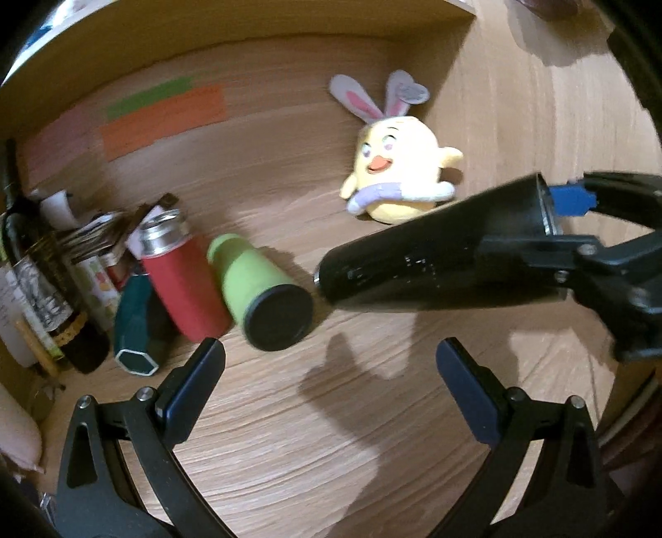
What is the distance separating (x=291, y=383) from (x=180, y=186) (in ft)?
1.10

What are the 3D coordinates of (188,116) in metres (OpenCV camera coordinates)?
(-0.217, -0.230, 0.292)

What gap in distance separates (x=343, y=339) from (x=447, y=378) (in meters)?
0.14

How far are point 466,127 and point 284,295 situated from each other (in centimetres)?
36.6

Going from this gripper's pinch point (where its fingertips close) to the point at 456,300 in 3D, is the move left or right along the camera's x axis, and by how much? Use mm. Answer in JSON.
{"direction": "right", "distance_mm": 64}

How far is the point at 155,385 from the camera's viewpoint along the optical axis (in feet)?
0.60

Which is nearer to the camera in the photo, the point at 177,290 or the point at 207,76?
the point at 177,290

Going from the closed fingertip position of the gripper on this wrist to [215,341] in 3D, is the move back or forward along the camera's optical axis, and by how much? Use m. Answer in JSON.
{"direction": "back", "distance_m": 0.030}

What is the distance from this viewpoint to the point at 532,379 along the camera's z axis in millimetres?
146

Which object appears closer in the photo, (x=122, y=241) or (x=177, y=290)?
(x=177, y=290)

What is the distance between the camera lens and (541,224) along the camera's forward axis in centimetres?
6.6

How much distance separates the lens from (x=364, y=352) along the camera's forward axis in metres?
0.21

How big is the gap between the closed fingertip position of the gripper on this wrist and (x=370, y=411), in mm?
79

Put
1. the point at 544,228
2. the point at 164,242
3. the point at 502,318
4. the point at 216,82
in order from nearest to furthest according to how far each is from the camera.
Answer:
1. the point at 544,228
2. the point at 164,242
3. the point at 502,318
4. the point at 216,82

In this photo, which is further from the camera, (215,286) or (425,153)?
(425,153)

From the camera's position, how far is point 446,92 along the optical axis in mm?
310

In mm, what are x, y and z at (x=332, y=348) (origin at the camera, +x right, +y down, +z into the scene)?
(1, 71, 217)

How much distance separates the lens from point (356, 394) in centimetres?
17.4

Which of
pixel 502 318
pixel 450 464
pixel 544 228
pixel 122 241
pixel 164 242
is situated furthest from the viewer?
pixel 122 241

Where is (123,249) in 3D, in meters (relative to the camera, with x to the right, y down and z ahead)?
(-0.281, -0.024, 0.257)

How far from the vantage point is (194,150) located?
321mm

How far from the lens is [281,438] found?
0.484ft

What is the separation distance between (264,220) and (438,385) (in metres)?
0.37

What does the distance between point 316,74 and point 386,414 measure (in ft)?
1.57

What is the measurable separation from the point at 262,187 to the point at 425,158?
0.874 ft

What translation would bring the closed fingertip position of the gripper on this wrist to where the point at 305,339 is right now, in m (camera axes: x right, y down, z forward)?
(-0.024, 0.032, 0.099)

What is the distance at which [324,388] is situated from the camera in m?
0.18
